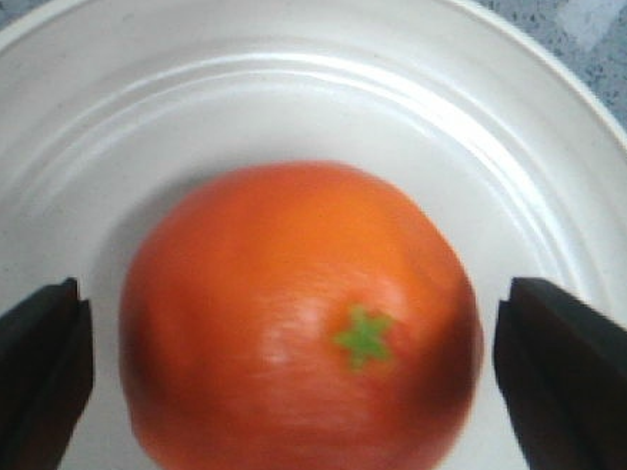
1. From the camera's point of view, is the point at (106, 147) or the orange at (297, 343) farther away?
the point at (106, 147)
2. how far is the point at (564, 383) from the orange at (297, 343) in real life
approximately 1.6 inches
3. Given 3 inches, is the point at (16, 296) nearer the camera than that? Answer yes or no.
no
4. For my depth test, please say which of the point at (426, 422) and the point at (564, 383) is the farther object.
the point at (426, 422)
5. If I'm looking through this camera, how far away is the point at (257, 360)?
approximately 4.4 inches
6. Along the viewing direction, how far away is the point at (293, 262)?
approximately 4.6 inches
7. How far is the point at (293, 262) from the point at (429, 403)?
approximately 1.3 inches
